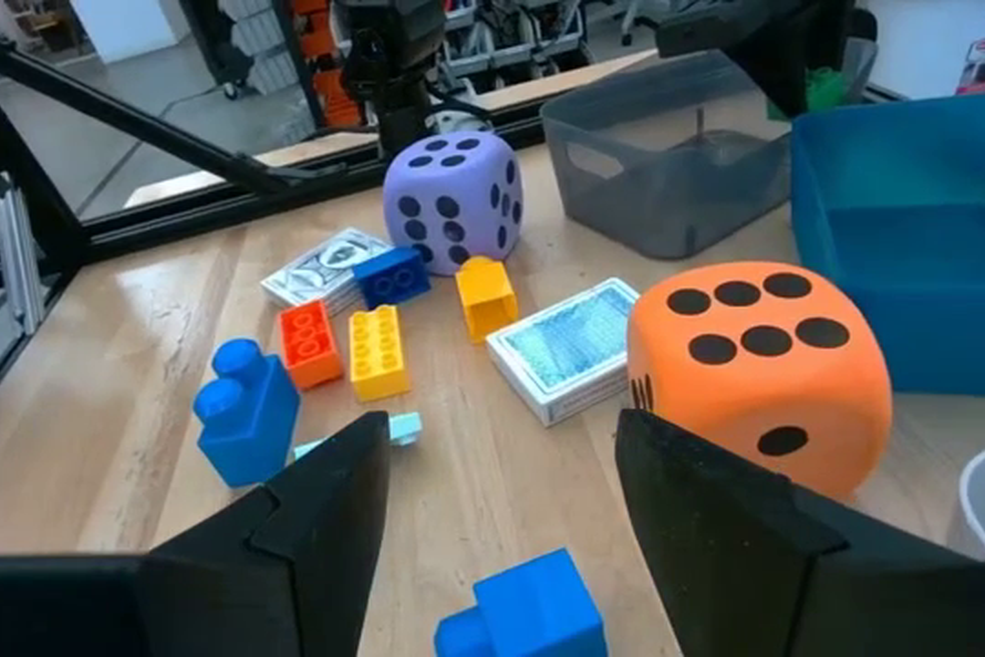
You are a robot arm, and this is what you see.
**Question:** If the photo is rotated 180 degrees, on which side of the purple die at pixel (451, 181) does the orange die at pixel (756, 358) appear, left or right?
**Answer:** left

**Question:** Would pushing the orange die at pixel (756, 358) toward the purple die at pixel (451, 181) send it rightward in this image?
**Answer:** no

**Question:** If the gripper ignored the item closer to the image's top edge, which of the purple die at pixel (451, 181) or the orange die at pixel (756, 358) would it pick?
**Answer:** the orange die

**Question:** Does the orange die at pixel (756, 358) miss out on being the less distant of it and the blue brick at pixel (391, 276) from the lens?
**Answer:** no

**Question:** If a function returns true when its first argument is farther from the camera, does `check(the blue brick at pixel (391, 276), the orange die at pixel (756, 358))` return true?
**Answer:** yes

